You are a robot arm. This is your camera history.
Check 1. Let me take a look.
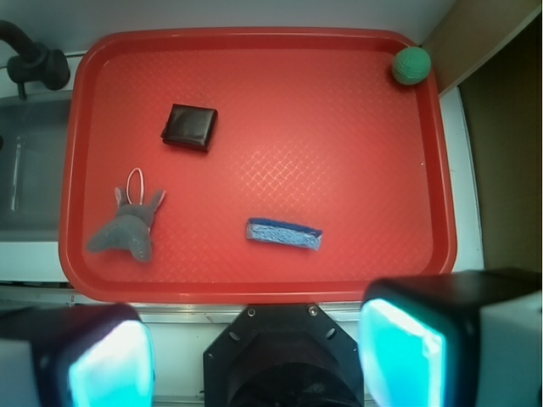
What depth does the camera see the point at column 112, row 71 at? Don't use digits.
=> thirty-five centimetres
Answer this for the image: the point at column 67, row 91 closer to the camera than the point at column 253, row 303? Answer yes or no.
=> no
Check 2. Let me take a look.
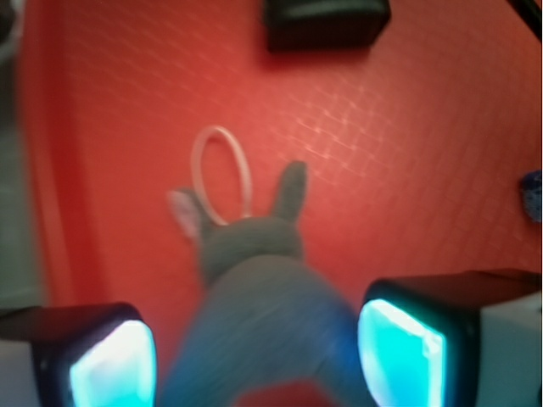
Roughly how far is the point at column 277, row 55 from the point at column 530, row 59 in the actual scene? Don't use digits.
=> fourteen centimetres
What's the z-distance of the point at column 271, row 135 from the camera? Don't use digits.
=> fourteen centimetres
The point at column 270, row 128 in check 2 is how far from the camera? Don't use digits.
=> fourteen centimetres
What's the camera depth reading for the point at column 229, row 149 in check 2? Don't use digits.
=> fourteen centimetres
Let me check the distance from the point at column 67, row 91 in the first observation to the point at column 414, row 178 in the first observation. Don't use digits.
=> forty-six centimetres
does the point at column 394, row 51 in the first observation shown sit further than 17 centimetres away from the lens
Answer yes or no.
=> yes
